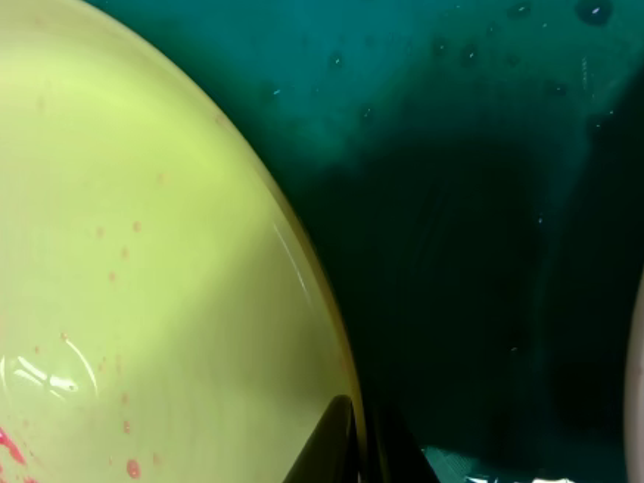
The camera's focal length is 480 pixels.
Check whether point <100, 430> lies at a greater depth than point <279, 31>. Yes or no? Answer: yes
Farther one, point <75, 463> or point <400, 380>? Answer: point <75, 463>
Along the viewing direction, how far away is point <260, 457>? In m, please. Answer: 0.109m
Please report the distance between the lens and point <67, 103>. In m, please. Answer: 0.109m
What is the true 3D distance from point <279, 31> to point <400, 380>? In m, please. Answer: 0.074m
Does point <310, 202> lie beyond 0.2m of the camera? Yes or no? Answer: no
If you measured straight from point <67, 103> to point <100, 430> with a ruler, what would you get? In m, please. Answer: 0.079m
